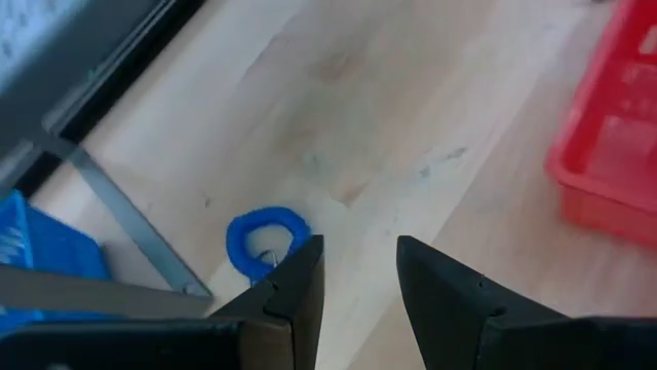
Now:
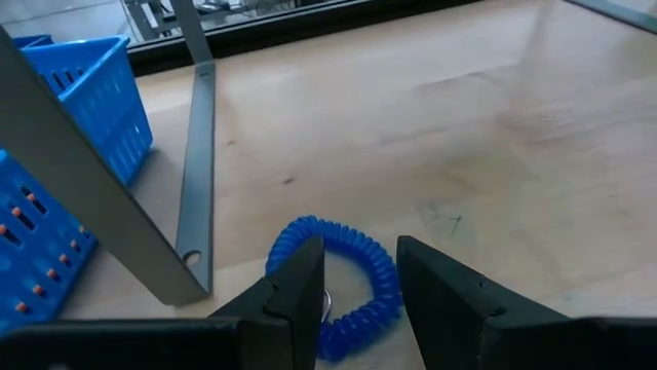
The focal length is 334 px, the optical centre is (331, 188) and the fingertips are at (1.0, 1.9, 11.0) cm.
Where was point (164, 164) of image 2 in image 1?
[119, 250]
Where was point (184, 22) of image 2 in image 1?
[32, 136]
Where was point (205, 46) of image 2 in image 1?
[63, 141]
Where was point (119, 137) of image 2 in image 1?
[77, 257]
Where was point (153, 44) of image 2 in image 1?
[21, 172]
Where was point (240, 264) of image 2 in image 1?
[218, 269]
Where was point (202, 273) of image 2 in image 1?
[201, 291]
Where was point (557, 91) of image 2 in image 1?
[333, 23]
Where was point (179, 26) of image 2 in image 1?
[28, 141]
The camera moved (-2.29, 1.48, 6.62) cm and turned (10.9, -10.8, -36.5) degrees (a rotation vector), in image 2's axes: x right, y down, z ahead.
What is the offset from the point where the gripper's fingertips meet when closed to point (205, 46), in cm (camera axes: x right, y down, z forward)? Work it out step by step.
In image 1: (63, 141)
Lens distortion: small
Without the rotation = (63, 141) rotated by (-10.9, 10.8, 36.5) degrees = (208, 92)
Disparity in y = 92 - 46 = 46 px
Pixels from centre = 92 - 188 = -96 px
Depth = (focal length * move down - pixels from centre * move ahead) / disparity = (334 * 1.48 - (-96) * 6.62) / 46 = (494.32 - (-635.52)) / 46 = 1129.84 / 46 = 24.6 cm
Right of the camera = (x - centre x) * depth / focal length = (205 - 331) * 24.6 / 334 = -9.3 cm
Down from the camera = (y - centre y) * depth / focal length = (46 - 188) * 24.6 / 334 = -10.5 cm
From the fingertips = (right, down, depth) - fingertips = (-9.3, -10.5, 24.6) - (1.0, 1.9, 11.0) = (-10.3, -12.4, 13.6) cm
If I closed now, would that point be between the fingertips? no
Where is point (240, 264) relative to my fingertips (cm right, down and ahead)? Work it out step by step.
In image 1: (218, 269)
Lens distortion: small
Without the rotation = (218, 269) rotated by (-10.9, 10.8, 36.5) degrees = (233, 264)
Disparity in x = 233 - 240 = -7 px, too small to triangulate
Depth: about 12.6 cm
Right of the camera = (x - centre x) * depth / focal length = (240 - 331) * 12.6 / 334 = -3.4 cm
Down from the camera = (y - centre y) * depth / focal length = (264 - 188) * 12.6 / 334 = 2.9 cm
From the fingertips = (right, down, depth) - fingertips = (-3.4, 2.9, 12.6) - (1.0, 1.9, 11.0) = (-4.4, 1.0, 1.6) cm
If I closed now, would that point be between the fingertips? maybe
